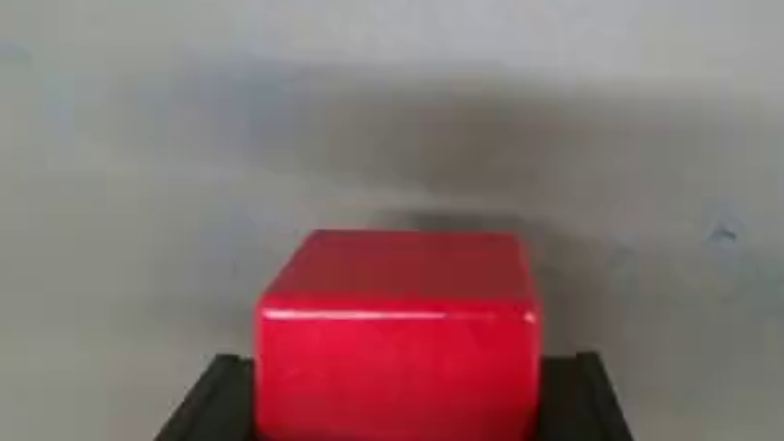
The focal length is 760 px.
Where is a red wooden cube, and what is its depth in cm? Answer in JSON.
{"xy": [396, 387], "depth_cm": 12.1}
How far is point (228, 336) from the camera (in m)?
0.238
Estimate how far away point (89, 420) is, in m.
0.244
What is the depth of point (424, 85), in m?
0.226
